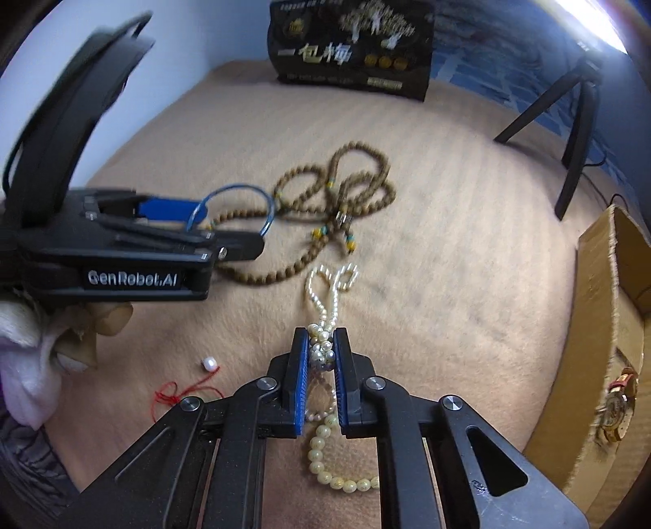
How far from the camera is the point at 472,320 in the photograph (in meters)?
0.133

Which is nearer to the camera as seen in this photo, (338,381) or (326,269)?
(338,381)

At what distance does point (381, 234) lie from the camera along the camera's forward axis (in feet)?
0.554

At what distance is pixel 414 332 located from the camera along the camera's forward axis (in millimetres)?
136

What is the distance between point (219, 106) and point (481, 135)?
1.230 feet

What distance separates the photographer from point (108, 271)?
62 mm

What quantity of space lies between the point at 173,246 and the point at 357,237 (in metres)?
0.120

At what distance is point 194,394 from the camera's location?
13.1cm

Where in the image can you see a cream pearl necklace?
(326,293)

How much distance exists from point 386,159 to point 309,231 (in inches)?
3.86

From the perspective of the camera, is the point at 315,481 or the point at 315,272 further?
the point at 315,272

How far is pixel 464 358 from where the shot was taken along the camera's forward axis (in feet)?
0.405

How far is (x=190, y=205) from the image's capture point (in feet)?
0.572

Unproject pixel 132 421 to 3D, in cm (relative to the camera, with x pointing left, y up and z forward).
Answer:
(14.3, -11.5, 12.3)

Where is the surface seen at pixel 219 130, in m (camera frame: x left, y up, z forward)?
(0.131, 0.181, 0.268)

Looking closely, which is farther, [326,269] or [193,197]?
[193,197]

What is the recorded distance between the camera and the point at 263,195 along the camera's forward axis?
7.81 inches

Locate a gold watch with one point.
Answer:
(617,407)

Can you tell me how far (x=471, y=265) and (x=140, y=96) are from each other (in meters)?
0.585

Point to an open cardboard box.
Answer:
(598, 326)
